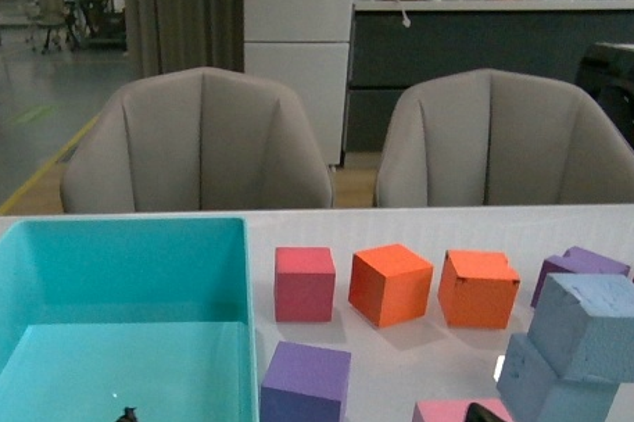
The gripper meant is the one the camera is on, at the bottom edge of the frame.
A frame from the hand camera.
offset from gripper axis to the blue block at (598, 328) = right by 24.0 centimetres and down by 14.0 centimetres
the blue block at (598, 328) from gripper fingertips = 36.3 centimetres
